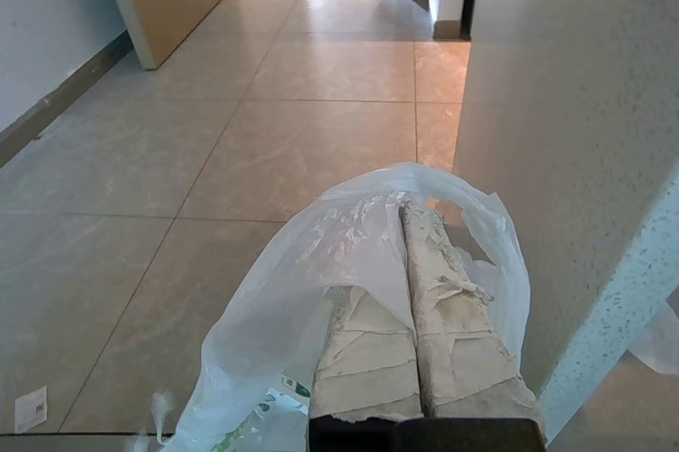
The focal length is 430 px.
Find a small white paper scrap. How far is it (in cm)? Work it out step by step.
Pixel: (30, 408)
Opposite edges: (14, 409), (47, 409)
Apparent size = 47 - 14 = 33 px
True size ~ 5.8 cm
Depth = focal length * true size / apparent size = 430 * 5.8 / 33 = 75.6 cm
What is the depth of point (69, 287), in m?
0.928
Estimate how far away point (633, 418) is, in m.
0.715
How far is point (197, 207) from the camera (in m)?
1.104
